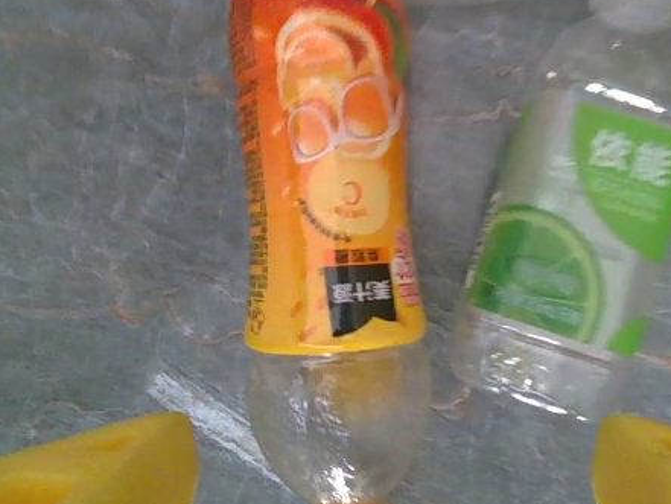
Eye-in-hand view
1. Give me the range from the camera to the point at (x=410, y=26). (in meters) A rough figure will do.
0.24 m.
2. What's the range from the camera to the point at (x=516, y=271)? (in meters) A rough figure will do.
The camera is 0.18 m from the point at (x=516, y=271).
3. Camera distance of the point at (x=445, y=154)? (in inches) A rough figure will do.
Estimated at 9 in.
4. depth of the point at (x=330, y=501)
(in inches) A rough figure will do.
The depth is 8 in.
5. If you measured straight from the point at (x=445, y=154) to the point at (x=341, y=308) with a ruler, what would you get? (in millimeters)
Best guess: 90 mm.
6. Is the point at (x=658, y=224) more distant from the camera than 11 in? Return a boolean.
false
